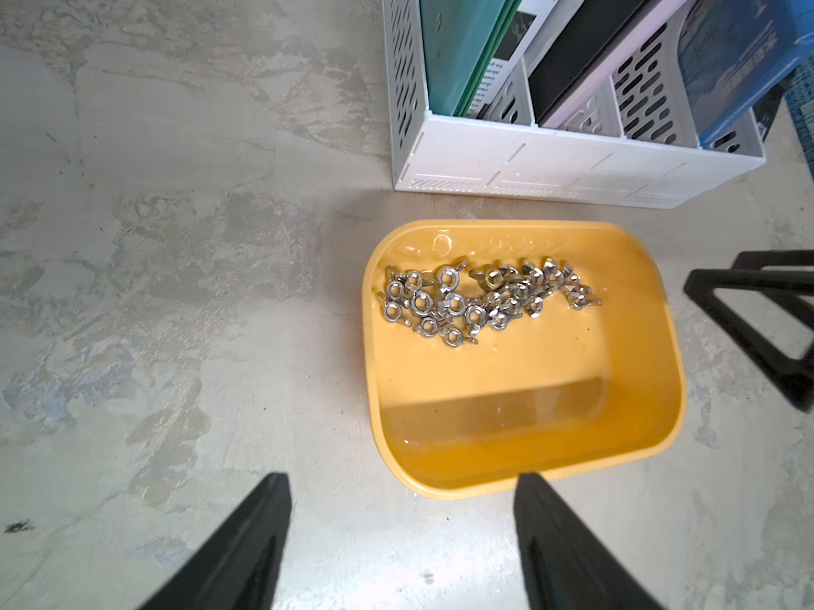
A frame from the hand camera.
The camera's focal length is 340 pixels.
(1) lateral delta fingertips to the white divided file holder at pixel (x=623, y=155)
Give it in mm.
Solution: 173 mm right
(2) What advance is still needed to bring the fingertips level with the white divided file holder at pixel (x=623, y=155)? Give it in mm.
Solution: 228 mm
